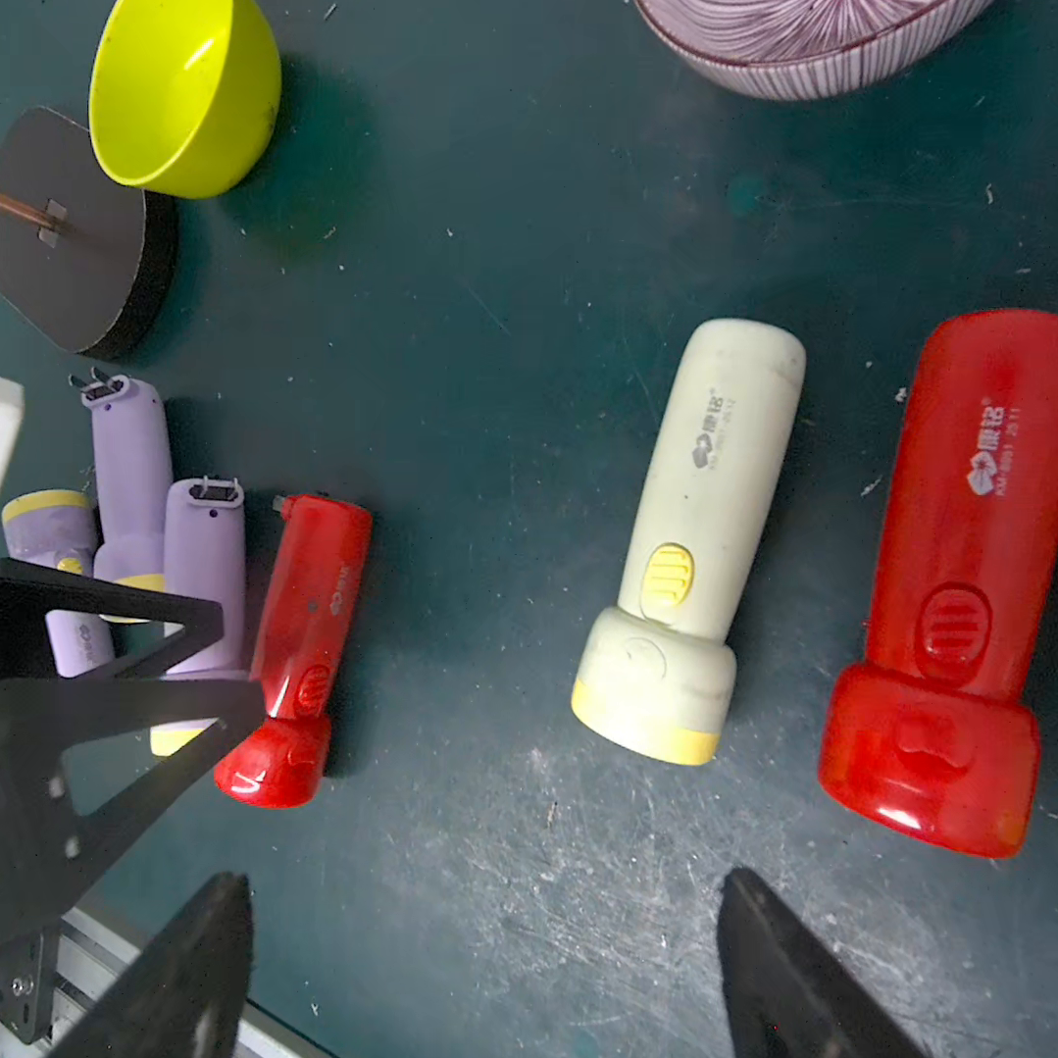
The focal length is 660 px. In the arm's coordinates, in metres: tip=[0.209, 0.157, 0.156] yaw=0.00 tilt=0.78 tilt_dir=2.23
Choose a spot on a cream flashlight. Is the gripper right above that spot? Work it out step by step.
Cream flashlight: at (688, 561)
Going straight down, the gripper lands at: (678, 770)
Error right in the image ≈ 0.006 m
Error up in the image ≈ 0.055 m
Image right, in the arm's axes = (cos(yaw), sin(yaw)) = (cos(0.00), sin(0.00)) = (1.000, 0.000)
Image up, in the arm's axes = (-sin(yaw), cos(yaw)) = (0.000, 1.000)
Move = error right * image right + error up * image up = 0.006 * (1.000, 0.000) + 0.055 * (0.000, 1.000) = (0.006, 0.055) m
New position = tip + move = (0.209, 0.157) + (0.006, 0.055) = (0.215, 0.212) m
Length of the move = sqrt(0.006^2 + 0.055^2) = 0.055 m
Lined up (within 0.02 m)? 0.055 >= 0.02, so no
